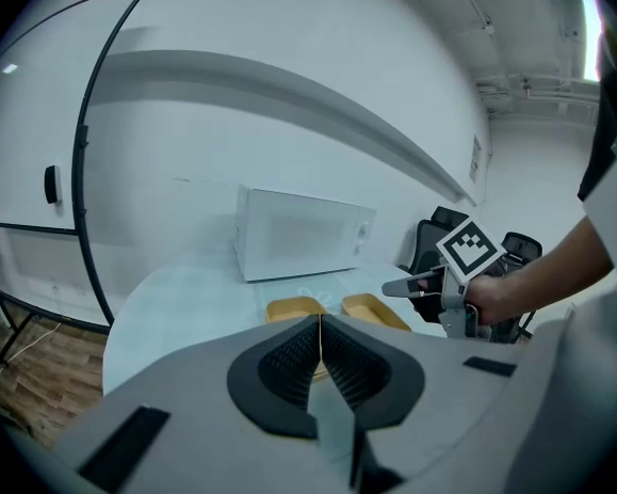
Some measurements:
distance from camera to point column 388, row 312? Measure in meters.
About 0.361 m.
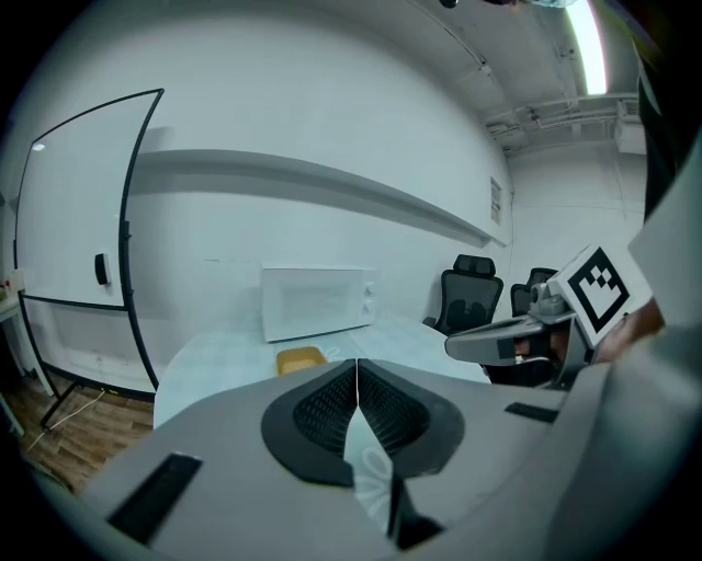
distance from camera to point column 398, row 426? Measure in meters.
About 0.065 m.
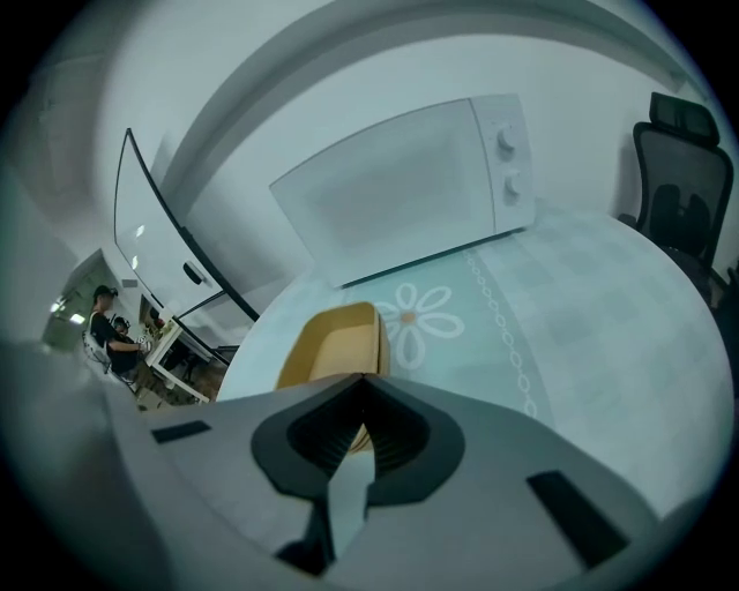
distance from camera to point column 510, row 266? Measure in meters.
About 0.234 m.
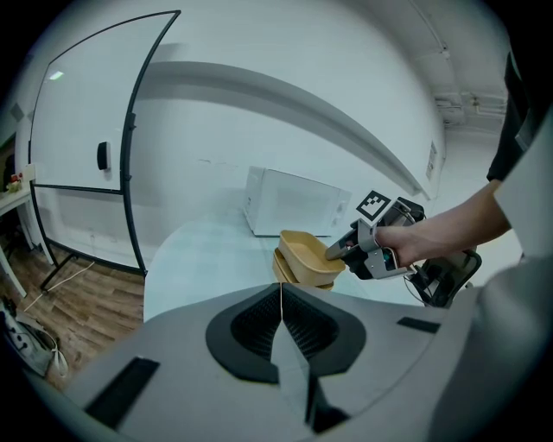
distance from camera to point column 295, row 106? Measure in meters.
About 0.668 m.
